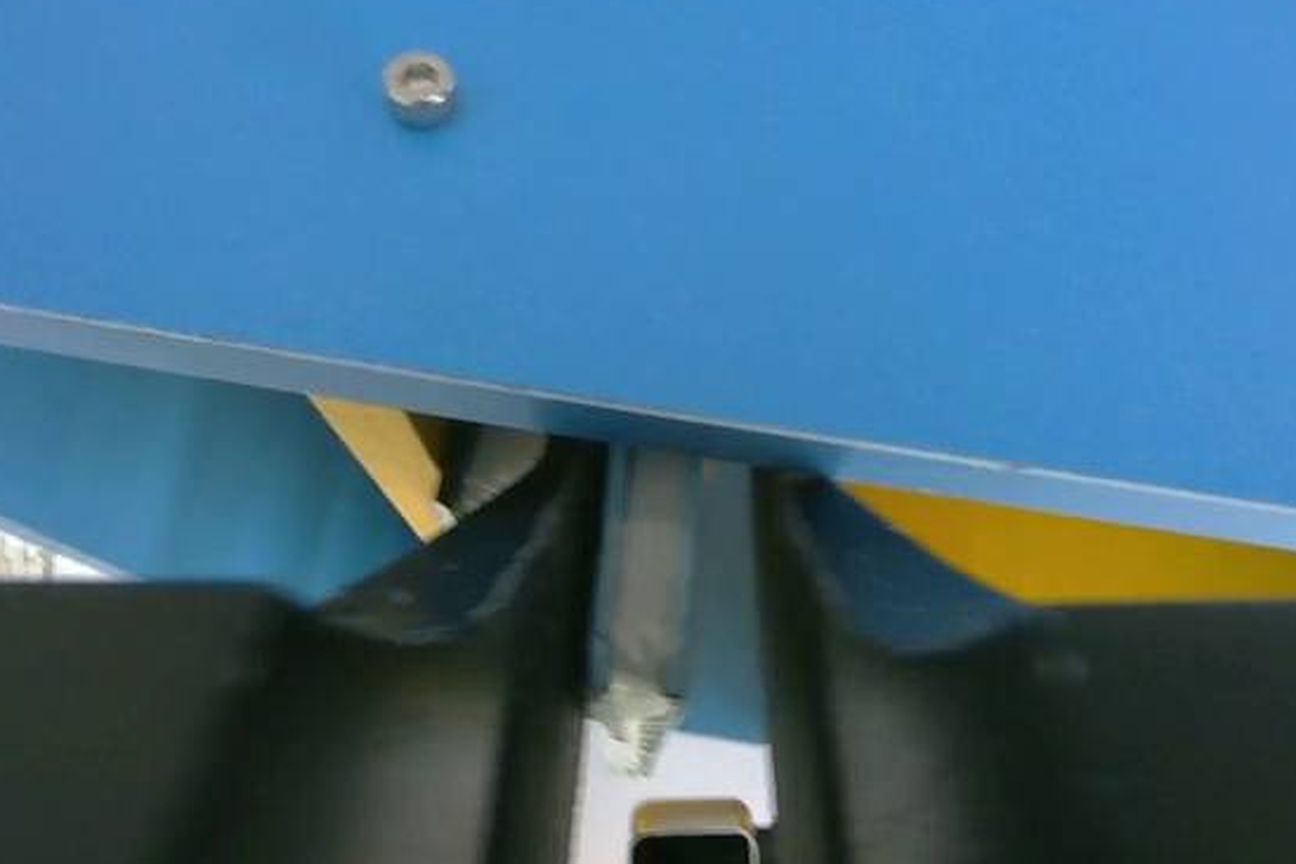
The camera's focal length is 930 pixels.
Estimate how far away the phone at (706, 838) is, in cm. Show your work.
Actual size ~ 4.1 cm
Edges: (633, 838), (756, 838)
Size in the image = 756 - 633 = 123 px
Distance from the camera = focal length * actual size / size in the image = 930 * 4.1 / 123 = 31.0 cm
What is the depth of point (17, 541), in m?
0.24
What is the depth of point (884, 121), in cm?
11.1
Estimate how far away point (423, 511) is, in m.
0.14
